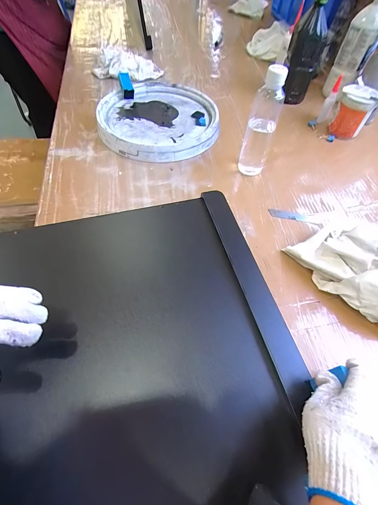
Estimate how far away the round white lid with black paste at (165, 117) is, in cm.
60.1
